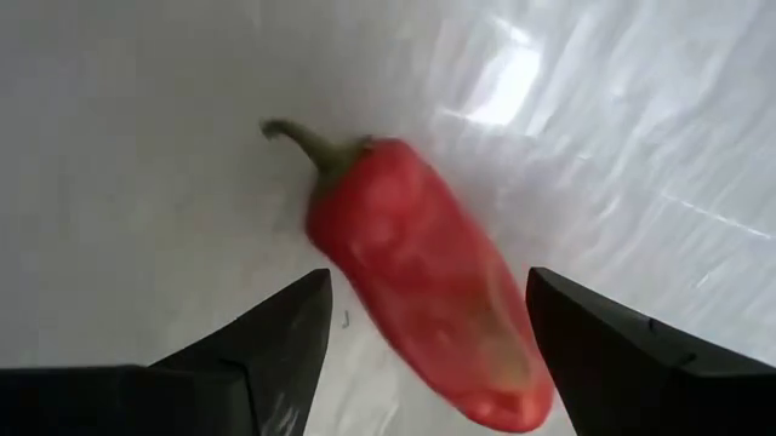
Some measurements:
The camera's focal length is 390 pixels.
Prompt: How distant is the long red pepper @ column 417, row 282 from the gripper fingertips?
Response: approx 4 mm

